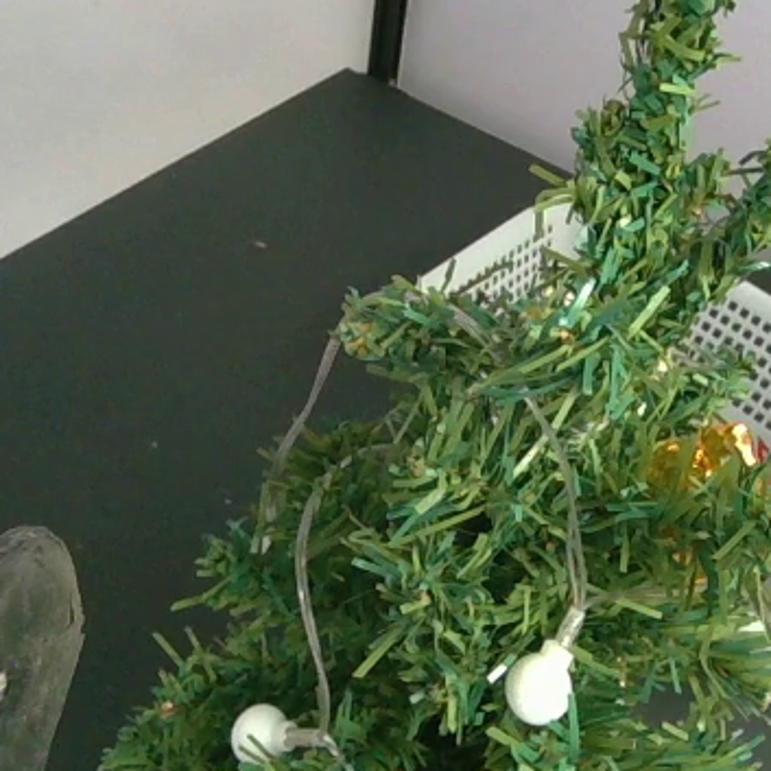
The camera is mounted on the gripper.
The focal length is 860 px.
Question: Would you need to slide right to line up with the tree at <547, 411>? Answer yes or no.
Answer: Yes

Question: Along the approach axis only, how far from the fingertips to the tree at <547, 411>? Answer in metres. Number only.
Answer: 0.084

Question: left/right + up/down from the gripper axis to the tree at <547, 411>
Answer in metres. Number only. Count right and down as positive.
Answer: (0.014, 0.035)

